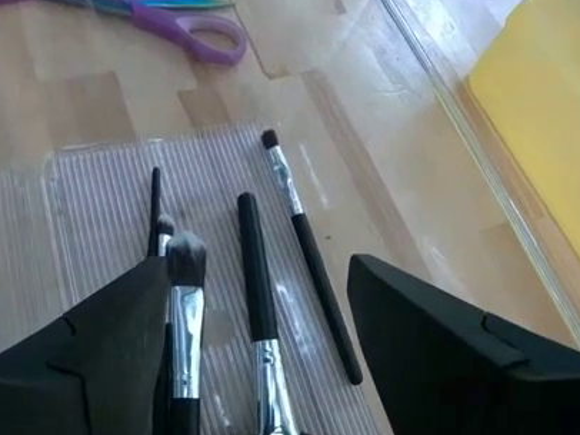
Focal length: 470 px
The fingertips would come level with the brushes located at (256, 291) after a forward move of 9.1 cm.
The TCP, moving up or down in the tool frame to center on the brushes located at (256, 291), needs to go 5.8 cm down.
